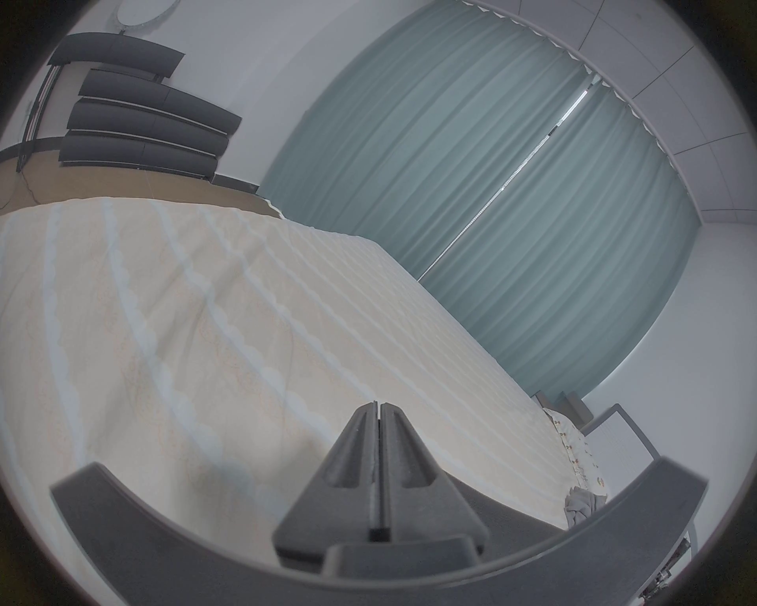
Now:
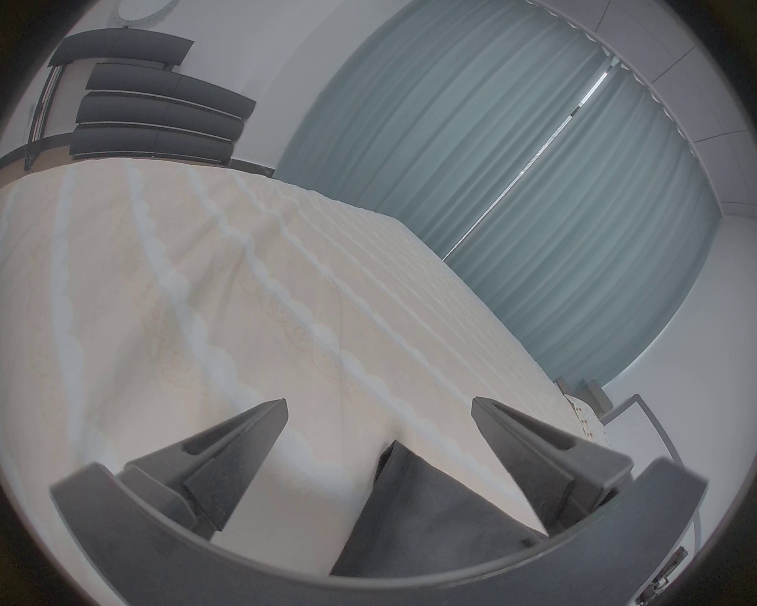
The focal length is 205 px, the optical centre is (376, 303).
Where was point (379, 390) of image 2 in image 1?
[319, 426]
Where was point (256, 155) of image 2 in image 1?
[240, 171]
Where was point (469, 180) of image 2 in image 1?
[447, 200]
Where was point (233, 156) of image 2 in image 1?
[217, 172]
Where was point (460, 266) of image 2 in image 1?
[437, 285]
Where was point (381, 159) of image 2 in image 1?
[362, 178]
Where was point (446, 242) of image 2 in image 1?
[424, 260]
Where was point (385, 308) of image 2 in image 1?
[338, 344]
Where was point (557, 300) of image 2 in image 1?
[534, 316]
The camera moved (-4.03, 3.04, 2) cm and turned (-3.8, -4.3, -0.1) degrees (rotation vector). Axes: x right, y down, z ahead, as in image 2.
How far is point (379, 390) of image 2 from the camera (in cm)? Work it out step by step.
Match in image 1: (319, 426)
Lens distortion: too large to triangulate
Depth ≈ 15.1 cm
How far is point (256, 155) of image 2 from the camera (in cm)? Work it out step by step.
Match in image 1: (240, 171)
Lens distortion: too large to triangulate
Depth ≈ 133.1 cm
